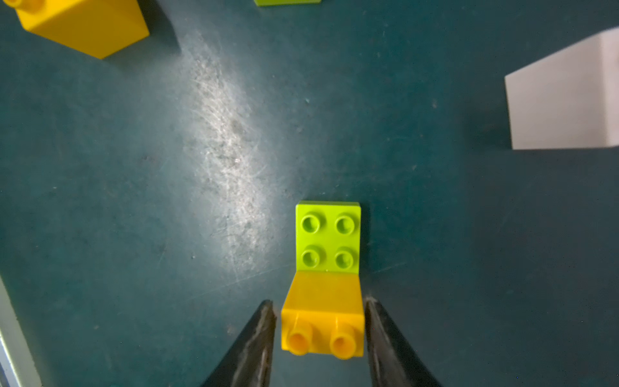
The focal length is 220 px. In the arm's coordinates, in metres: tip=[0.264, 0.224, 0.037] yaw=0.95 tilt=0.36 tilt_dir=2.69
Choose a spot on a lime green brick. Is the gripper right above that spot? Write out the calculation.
Lime green brick: at (327, 221)
Going straight down, the gripper lands at: (322, 317)
Error right in the image ≈ 0.002 m
Error up in the image ≈ 0.036 m
Image right, in the arm's axes = (cos(yaw), sin(yaw)) = (cos(0.95), sin(0.95)) = (0.582, 0.813)
Image up, in the arm's axes = (-sin(yaw), cos(yaw)) = (-0.813, 0.582)
Move = error right * image right + error up * image up = 0.002 * (0.582, 0.813) + 0.036 * (-0.813, 0.582) = (-0.028, 0.023) m
New position = tip + move = (0.264, 0.224) + (-0.028, 0.023) = (0.236, 0.247) m
Length of the move = sqrt((-0.028)^2 + 0.023^2) = 0.036 m
Lined up (within 0.02 m)? 0.036 >= 0.02, so no
